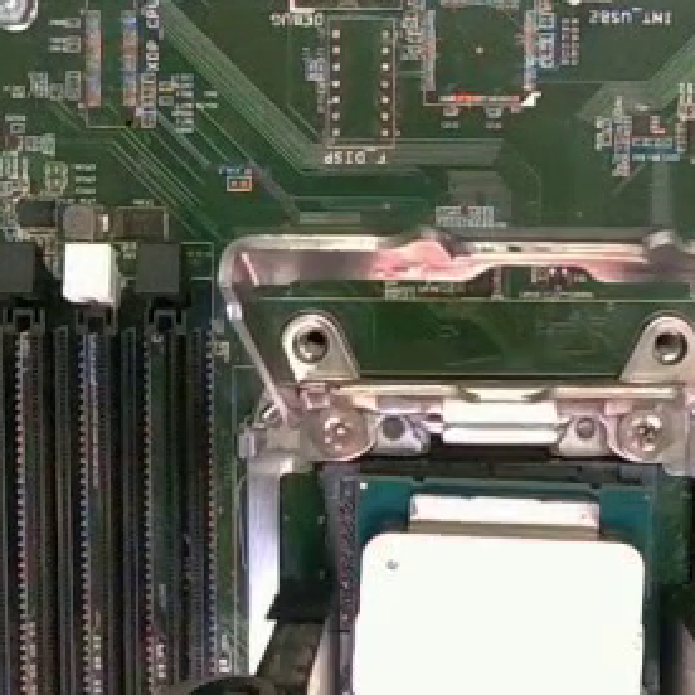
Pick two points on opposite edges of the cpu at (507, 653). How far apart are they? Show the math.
Physical size ≈ 4.3 cm
Opposite edges: (353, 647), (642, 659)
Size in the image = √((642 − 353)² + (659 − 647)²) = 289 px
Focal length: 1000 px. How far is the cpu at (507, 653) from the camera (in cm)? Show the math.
Distance = focal length × physical size / size in the image = 1000 × 4.3 / 289 = 14.9 cm
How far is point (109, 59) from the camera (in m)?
0.156
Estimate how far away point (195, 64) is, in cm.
15.7
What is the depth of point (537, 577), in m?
0.144
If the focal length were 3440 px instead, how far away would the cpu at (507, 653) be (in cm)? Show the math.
Distance = focal length × physical size / size in the image = 3440 × 4.3 / 289 = 51.2 cm
